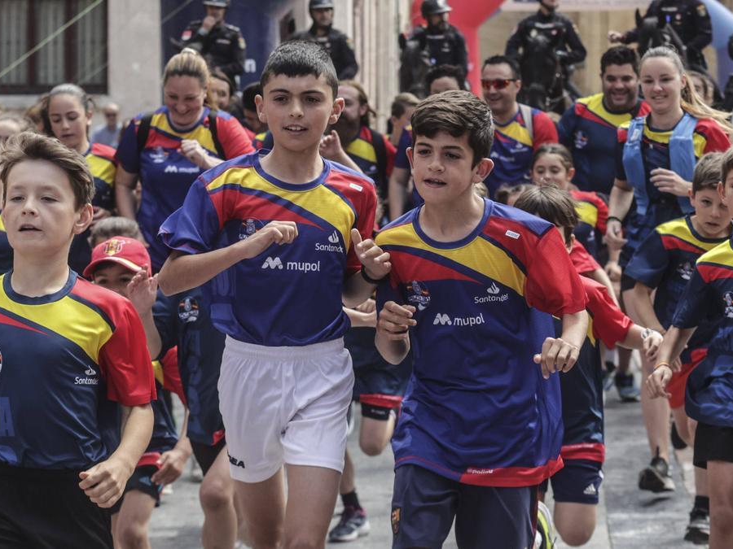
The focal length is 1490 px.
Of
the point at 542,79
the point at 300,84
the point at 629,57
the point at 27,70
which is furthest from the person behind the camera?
the point at 27,70

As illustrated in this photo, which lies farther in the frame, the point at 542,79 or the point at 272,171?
the point at 542,79

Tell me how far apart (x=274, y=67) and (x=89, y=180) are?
1001mm

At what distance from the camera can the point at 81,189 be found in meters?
4.96

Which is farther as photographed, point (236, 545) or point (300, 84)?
point (236, 545)

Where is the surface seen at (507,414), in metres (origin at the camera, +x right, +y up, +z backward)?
(0.49, -0.49, -5.20)

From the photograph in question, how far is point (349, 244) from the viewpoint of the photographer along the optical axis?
18.7 feet

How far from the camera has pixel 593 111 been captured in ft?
33.7

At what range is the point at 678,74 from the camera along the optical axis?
8773mm

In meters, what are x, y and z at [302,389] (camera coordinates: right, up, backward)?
(-0.24, -0.44, -5.64)

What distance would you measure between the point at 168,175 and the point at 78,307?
388 cm

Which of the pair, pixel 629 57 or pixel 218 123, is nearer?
pixel 218 123

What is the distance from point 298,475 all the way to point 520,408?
0.90 meters

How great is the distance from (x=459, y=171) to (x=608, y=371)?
766 cm

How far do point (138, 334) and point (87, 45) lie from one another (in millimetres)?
24360

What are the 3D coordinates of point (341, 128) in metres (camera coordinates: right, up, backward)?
(-0.16, 0.95, -9.65)

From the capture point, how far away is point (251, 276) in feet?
18.6

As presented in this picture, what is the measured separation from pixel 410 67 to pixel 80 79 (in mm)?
14301

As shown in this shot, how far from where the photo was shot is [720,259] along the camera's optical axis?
6.53m

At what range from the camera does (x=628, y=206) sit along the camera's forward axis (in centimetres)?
939

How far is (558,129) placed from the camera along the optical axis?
10.4 m

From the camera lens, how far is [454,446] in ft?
17.0

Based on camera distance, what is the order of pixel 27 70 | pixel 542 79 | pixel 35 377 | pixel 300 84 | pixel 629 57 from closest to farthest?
pixel 35 377
pixel 300 84
pixel 629 57
pixel 542 79
pixel 27 70
